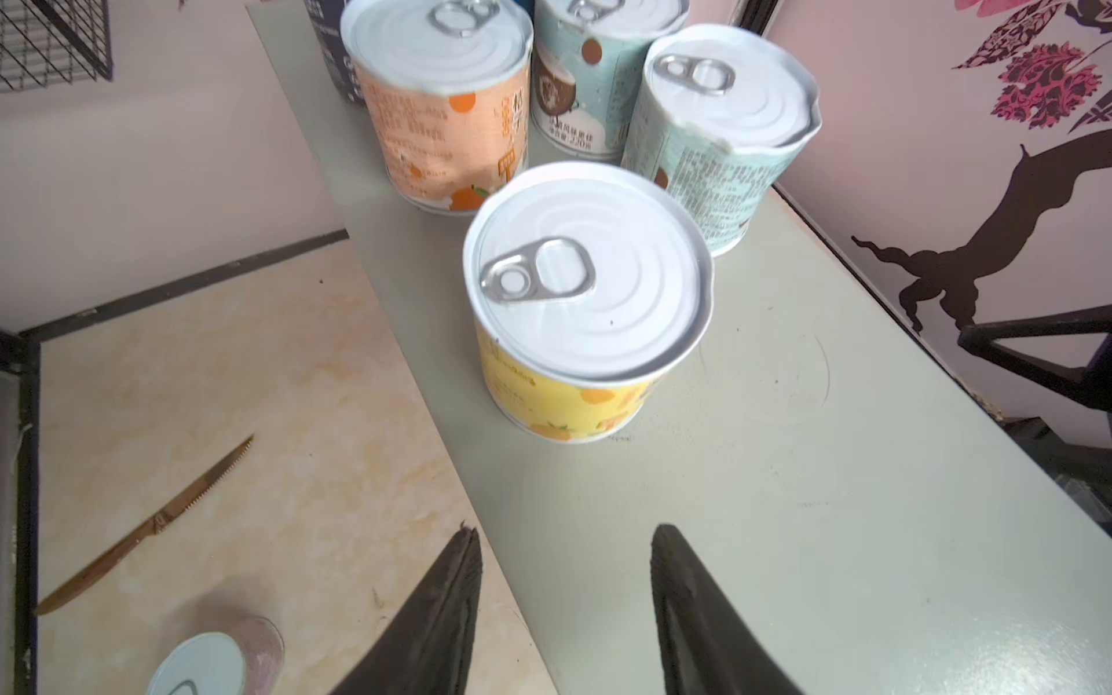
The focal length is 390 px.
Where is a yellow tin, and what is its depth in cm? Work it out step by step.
Position in the image: (586, 302)
Edges: (475, 321), (712, 273)
Size in the image = sqrt((712 - 475)^2 + (321 - 273)^2) = 242 px
Actual size ≈ 7.1 cm
Distance = focal length * actual size / size in the image = 390 * 7.1 / 242 = 11.4 cm
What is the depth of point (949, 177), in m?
0.558
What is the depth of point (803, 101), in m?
0.160
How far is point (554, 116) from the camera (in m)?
0.207
